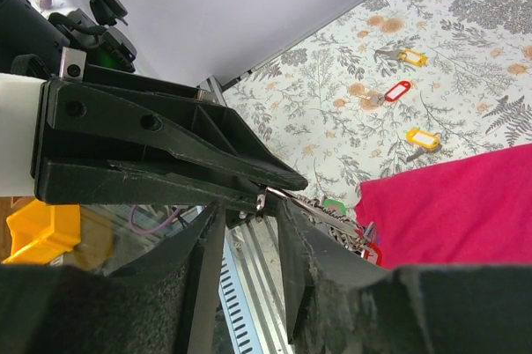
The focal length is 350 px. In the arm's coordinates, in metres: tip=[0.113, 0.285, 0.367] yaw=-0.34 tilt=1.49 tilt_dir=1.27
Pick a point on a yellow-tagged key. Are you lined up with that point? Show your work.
Yellow-tagged key: at (417, 136)
Spot straight below the gripper: (385, 329)
Error right in the image: about 0.102 m
Error up in the image: about 0.259 m
Image right, in the arm's axes = (cos(yaw), sin(yaw)) = (cos(-0.34), sin(-0.34)) = (0.943, -0.333)
Image up, in the arm's axes = (-sin(yaw), cos(yaw)) = (0.333, 0.943)
Move = error right * image right + error up * image up = 0.102 * (0.943, -0.333) + 0.259 * (0.333, 0.943) = (0.182, 0.210) m
New position = tip + move = (0.113, 0.285) + (0.182, 0.210) = (0.295, 0.495) m
Distance to move = sqrt(0.182^2 + 0.210^2) = 0.278 m
Lined up (within 0.02 m)? 0.278 >= 0.02, so no
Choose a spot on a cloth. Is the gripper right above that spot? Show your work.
Cloth: at (462, 210)
Spot straight below the gripper: (385, 329)
Error right in the image: about 0.121 m
Error up in the image: about 0.125 m
Image right, in the arm's axes = (cos(yaw), sin(yaw)) = (cos(-0.34), sin(-0.34)) = (0.943, -0.333)
Image up, in the arm's axes = (-sin(yaw), cos(yaw)) = (0.333, 0.943)
Move = error right * image right + error up * image up = 0.121 * (0.943, -0.333) + 0.125 * (0.333, 0.943) = (0.156, 0.078) m
New position = tip + move = (0.113, 0.285) + (0.156, 0.078) = (0.269, 0.363) m
Distance to move = sqrt(0.156^2 + 0.078^2) = 0.174 m
Lined up (within 0.02 m)? 0.174 >= 0.02, so no
